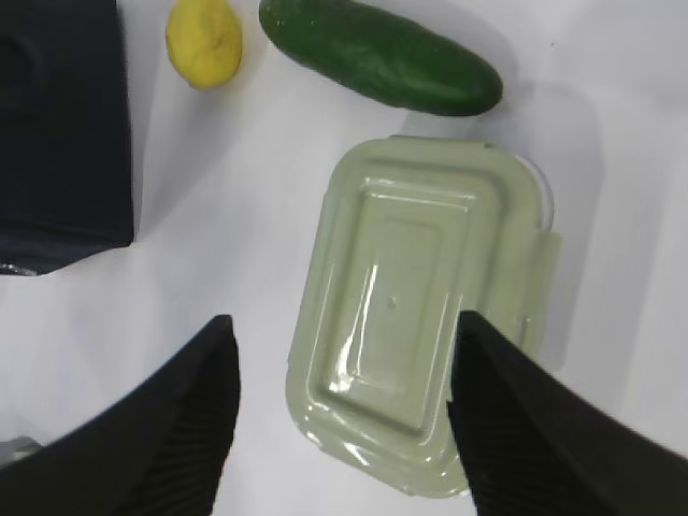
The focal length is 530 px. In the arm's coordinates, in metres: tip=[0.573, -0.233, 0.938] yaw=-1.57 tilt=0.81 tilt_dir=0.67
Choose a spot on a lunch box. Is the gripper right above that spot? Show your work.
Lunch box: at (424, 312)
Spot straight below the gripper: (517, 338)
Error right in the picture ~ -0.022 m
Error up in the picture ~ 0.011 m
Picture right, in the arm's axes = (cos(yaw), sin(yaw)) = (cos(-1.57), sin(-1.57)) = (0.001, -1.000)
Picture up, in the arm's axes = (-sin(yaw), cos(yaw)) = (1.000, 0.001)
Move = error right * picture right + error up * picture up = -0.022 * (0.001, -1.000) + 0.011 * (1.000, 0.001) = (0.011, 0.022) m
New position = tip + move = (0.573, -0.233) + (0.011, 0.022) = (0.584, -0.211) m
Distance to move = sqrt(0.011**2 + 0.022**2) = 0.025 m
Lined up (within 0.02 m)? 0.025 >= 0.02, so no
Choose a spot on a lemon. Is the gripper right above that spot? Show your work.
Lemon: at (203, 40)
Spot straight below the gripper: (517, 338)
Error right in the picture ~ -0.181 m
Error up in the picture ~ 0.194 m
Picture right, in the arm's axes = (cos(yaw), sin(yaw)) = (cos(-1.57), sin(-1.57)) = (0.001, -1.000)
Picture up, in the arm's axes = (-sin(yaw), cos(yaw)) = (1.000, 0.001)
Move = error right * picture right + error up * picture up = -0.181 * (0.001, -1.000) + 0.194 * (1.000, 0.001) = (0.194, 0.181) m
New position = tip + move = (0.573, -0.233) + (0.194, 0.181) = (0.767, -0.052) m
Distance to move = sqrt(0.194**2 + 0.181**2) = 0.265 m
Lined up (within 0.02 m)? 0.265 >= 0.02, so no
